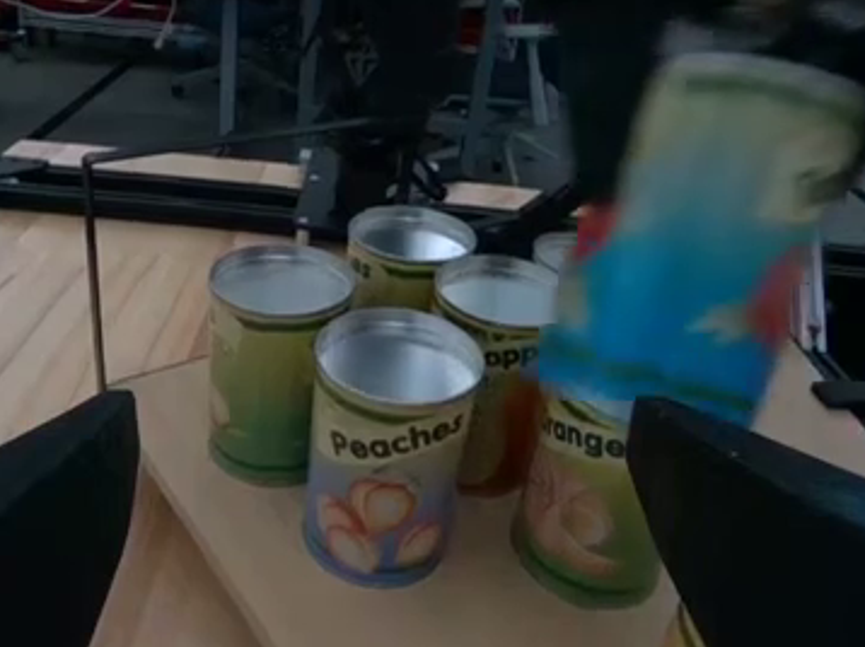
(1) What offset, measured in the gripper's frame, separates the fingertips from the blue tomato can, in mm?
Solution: Right 86 millimetres, then up 1 millimetre, then forward 96 millimetres
